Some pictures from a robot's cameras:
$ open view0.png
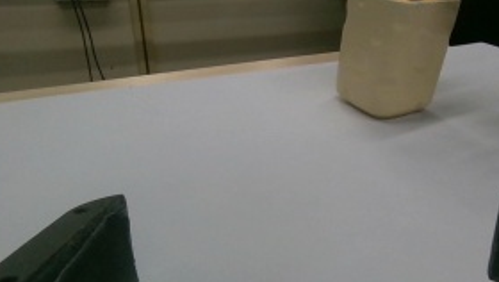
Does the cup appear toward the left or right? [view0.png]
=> right
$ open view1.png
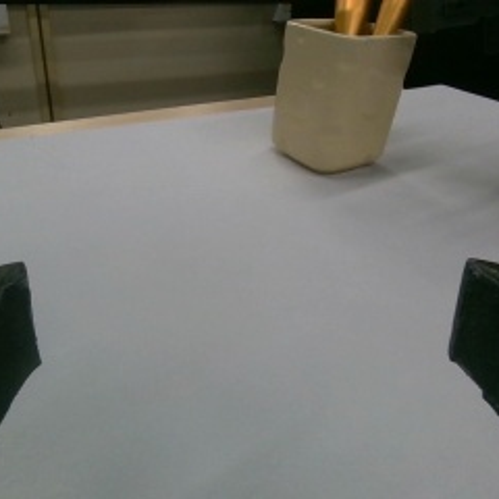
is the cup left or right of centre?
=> right
